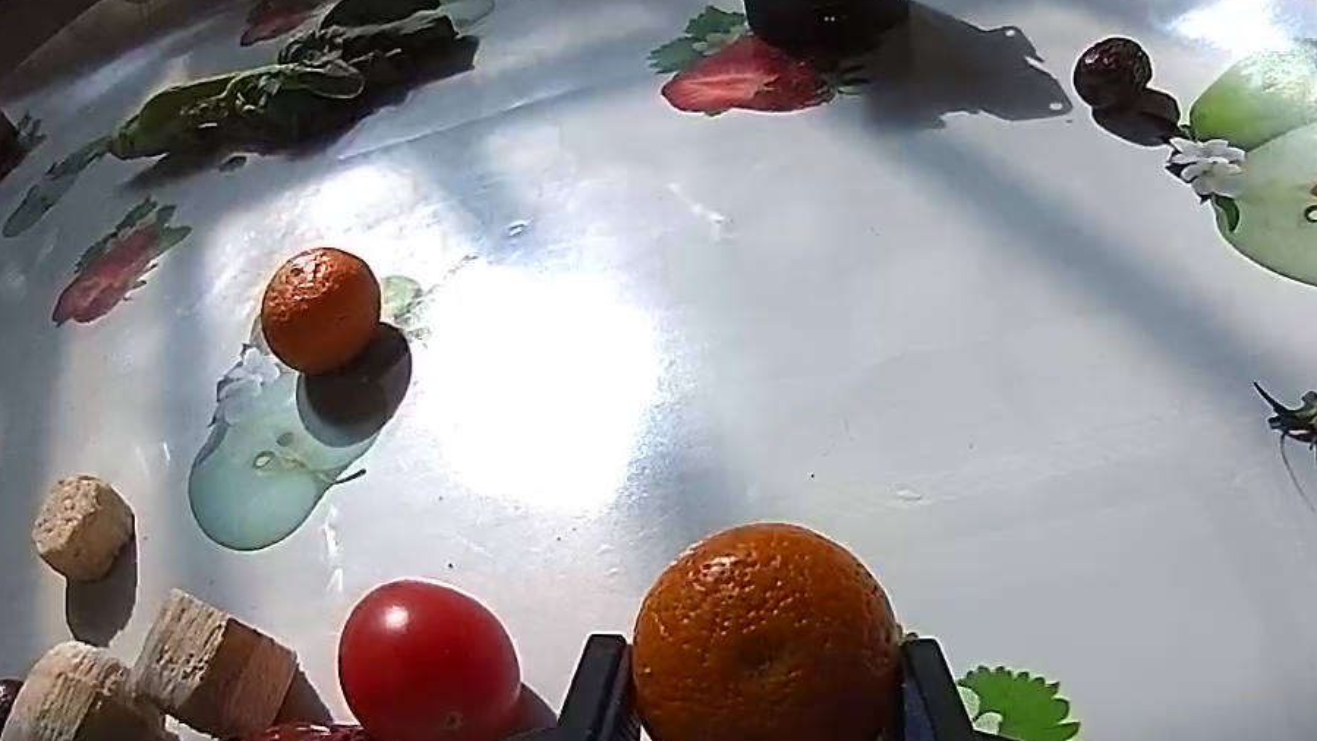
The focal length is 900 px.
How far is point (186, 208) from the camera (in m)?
0.31
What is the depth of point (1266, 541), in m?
0.14
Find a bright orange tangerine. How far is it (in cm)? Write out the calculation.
Location: (765, 658)
Endpoints: (634, 648), (896, 670)
Size in pixels = sqrt((896 - 634)**2 + (670 - 648)**2) = 263 px
True size ~ 3.3 cm
Distance from the camera = focal length * true size / size in pixels = 900 * 3.3 / 263 = 11.3 cm
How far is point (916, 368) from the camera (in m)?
0.18
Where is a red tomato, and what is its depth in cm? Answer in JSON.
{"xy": [428, 665], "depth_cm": 12.6}
